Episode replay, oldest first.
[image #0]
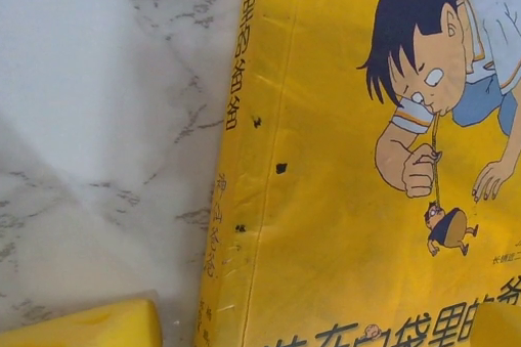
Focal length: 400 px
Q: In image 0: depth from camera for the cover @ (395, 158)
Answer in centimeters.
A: ~10.3 centimetres.
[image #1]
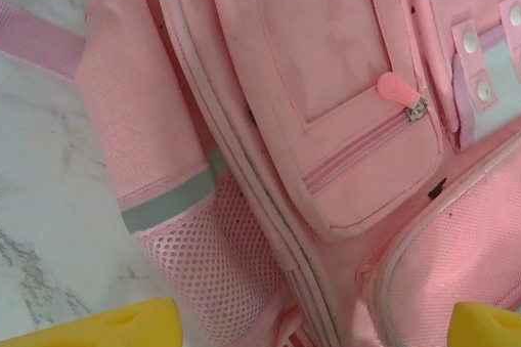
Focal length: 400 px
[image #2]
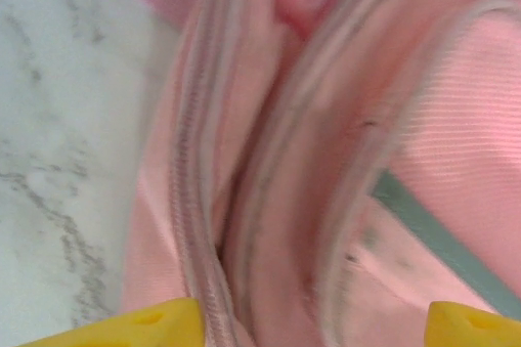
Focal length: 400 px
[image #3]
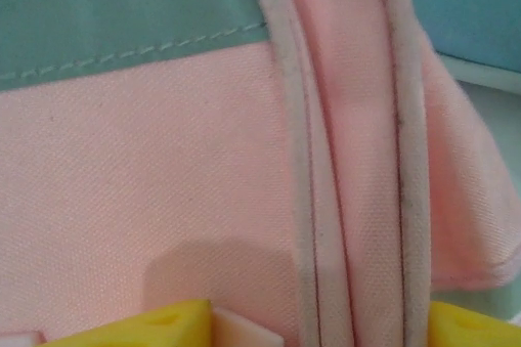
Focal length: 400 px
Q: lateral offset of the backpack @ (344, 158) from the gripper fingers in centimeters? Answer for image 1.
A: Right by 1.4 centimetres.
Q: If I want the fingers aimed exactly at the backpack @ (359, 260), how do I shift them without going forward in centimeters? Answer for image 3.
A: Right by 0.9 centimetres, then up by 2.2 centimetres.
